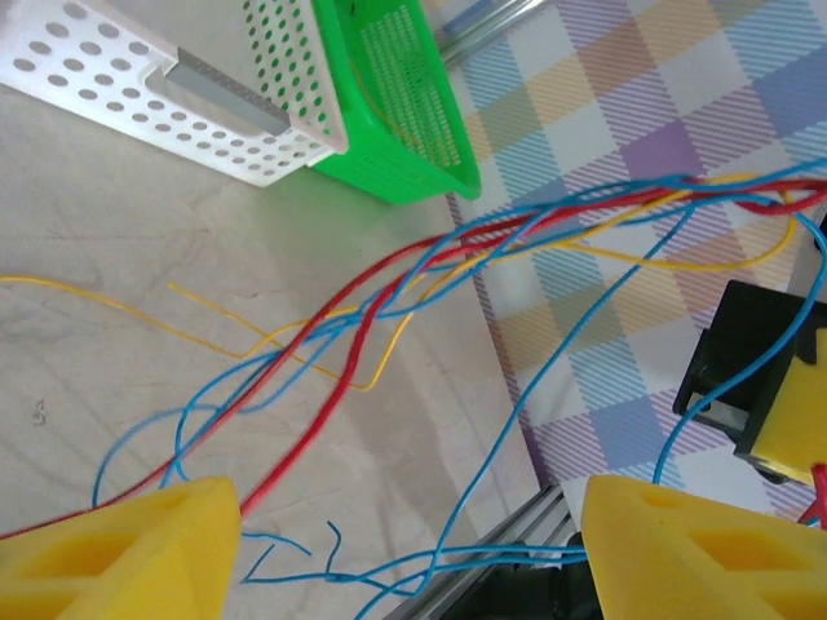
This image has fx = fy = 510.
Along the horizontal axis of the image, is the white basket @ (79,57) left or right of the green basket @ (408,154)? left
Along the camera's depth axis, is the green basket @ (408,154) closer or farther than the white basket @ (79,57)? farther
Considering only vertical motion in the image, which direction moves the gripper away from the white basket @ (79,57)? down
